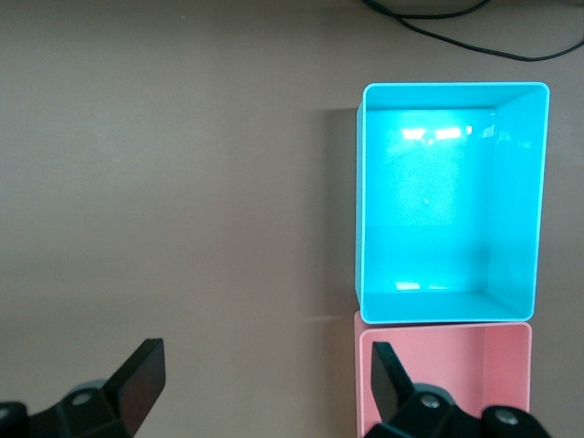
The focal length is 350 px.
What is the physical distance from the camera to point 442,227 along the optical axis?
57.2 cm

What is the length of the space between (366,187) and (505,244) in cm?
22.7

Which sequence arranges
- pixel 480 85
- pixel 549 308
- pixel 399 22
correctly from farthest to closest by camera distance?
1. pixel 549 308
2. pixel 399 22
3. pixel 480 85

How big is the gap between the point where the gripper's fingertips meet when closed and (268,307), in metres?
0.435

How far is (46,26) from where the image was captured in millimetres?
540

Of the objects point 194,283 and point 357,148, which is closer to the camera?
point 357,148

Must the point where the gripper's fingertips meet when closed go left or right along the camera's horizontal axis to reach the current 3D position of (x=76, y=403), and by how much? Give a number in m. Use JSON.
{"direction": "left", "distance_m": 0.053}

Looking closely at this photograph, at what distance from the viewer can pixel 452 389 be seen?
0.598 meters

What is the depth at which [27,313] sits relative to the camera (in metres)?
0.591

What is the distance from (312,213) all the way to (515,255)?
305 millimetres

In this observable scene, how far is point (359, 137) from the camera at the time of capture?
51.0cm

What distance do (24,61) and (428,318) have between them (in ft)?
2.361

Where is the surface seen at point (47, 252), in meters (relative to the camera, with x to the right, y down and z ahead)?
(-0.408, 0.053, 0.579)

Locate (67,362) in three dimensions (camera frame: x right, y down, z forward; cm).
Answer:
(-38.9, 24.4, 60.1)

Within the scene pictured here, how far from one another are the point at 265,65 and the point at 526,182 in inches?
16.36

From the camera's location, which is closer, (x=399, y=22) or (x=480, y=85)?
(x=480, y=85)

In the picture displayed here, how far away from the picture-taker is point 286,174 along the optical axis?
1.853 ft

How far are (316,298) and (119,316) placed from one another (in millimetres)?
332

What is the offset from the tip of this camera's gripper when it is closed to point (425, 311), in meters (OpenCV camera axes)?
(0.201, 0.072, 0.346)

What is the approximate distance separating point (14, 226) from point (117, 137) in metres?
0.229

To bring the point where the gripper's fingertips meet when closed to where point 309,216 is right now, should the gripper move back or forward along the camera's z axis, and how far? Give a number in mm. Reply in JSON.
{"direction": "forward", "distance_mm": 408}

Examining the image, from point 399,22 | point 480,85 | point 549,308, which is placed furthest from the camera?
point 549,308

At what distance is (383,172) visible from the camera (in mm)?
562

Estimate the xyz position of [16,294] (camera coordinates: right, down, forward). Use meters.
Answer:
(-0.466, 0.124, 0.587)

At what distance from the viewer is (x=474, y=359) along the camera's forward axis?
59.2 cm

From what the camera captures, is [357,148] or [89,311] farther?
[89,311]

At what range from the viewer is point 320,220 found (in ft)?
1.879
